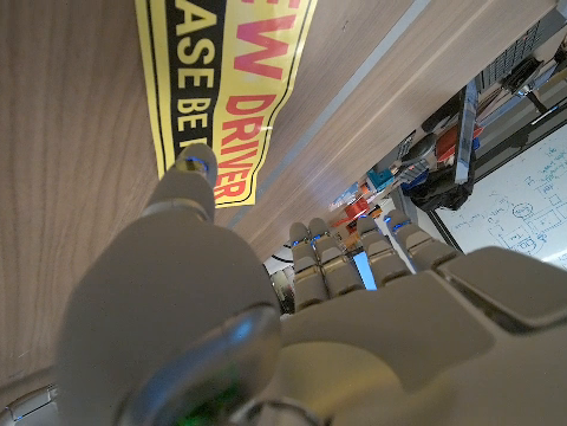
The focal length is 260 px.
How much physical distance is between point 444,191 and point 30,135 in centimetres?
156.8

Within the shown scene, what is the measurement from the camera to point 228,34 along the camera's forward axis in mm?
155

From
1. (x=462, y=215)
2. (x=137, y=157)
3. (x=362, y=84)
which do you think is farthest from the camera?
(x=462, y=215)

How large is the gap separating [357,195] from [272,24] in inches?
28.12

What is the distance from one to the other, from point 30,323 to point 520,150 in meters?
2.05

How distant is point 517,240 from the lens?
1469mm

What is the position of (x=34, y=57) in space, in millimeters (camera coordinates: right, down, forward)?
(-108, -62, 126)

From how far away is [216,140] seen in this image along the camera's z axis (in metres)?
0.22

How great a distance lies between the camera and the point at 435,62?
30.0 centimetres

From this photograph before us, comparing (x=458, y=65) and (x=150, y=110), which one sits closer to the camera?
(x=150, y=110)

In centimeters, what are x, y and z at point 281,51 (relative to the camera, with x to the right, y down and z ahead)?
(0.0, -9.9, 18.0)

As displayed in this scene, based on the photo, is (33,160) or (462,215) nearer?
(33,160)

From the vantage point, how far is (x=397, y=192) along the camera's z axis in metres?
1.50

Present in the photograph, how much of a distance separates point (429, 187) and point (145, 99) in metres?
1.49

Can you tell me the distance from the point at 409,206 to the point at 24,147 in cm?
170.4

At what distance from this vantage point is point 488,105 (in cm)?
78.4

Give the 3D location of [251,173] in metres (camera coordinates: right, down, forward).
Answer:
(-0.035, -0.040, 0.295)

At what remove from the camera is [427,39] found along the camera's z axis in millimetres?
257

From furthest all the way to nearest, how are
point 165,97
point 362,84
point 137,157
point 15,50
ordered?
1. point 362,84
2. point 137,157
3. point 165,97
4. point 15,50

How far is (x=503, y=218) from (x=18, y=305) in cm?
202.2

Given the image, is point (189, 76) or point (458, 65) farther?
point (458, 65)

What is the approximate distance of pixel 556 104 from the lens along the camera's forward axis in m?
1.33

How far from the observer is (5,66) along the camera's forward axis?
0.12 meters
